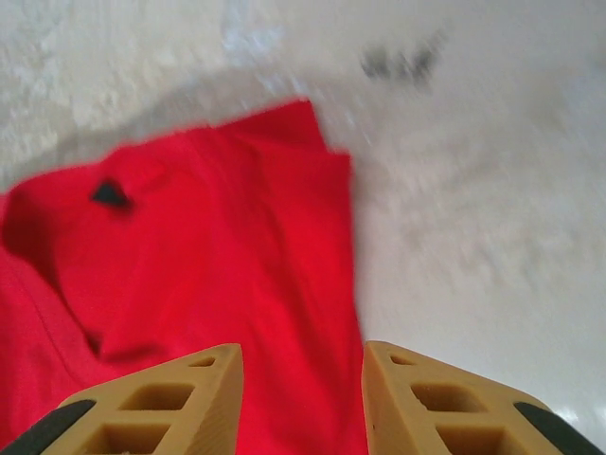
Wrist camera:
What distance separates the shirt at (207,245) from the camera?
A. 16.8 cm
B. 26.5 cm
A
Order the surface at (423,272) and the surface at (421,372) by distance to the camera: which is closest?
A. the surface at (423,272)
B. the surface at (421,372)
B
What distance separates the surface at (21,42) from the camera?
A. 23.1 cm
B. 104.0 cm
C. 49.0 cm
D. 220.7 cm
A
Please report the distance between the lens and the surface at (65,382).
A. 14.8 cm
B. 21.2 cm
B
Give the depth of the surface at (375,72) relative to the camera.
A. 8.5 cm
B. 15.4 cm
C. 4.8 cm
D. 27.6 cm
B
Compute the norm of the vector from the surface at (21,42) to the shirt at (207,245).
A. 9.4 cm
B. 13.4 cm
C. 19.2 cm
C
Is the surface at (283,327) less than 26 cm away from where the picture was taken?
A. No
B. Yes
B
